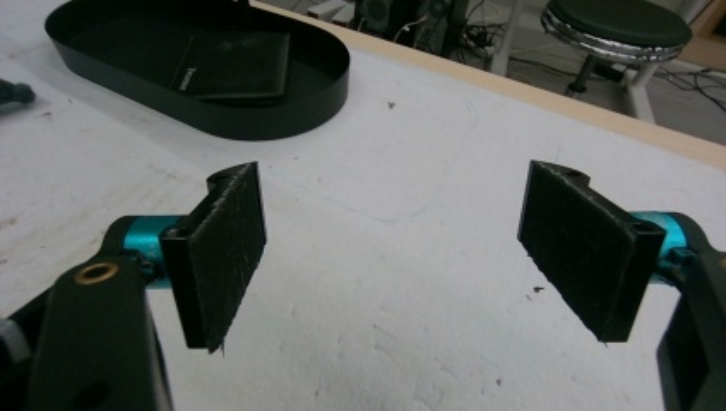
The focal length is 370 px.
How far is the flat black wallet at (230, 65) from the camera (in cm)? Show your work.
Actual size ≈ 8.6 cm
Edge pixels: (189, 65), (286, 65)
Apparent size = 286 − 189 = 97 px
Distance from the camera = focal length × actual size ÷ apparent size = 370 × 8.6 ÷ 97 = 32.8 cm
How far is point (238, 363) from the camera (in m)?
0.175
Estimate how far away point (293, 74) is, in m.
0.352
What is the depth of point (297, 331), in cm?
18.8
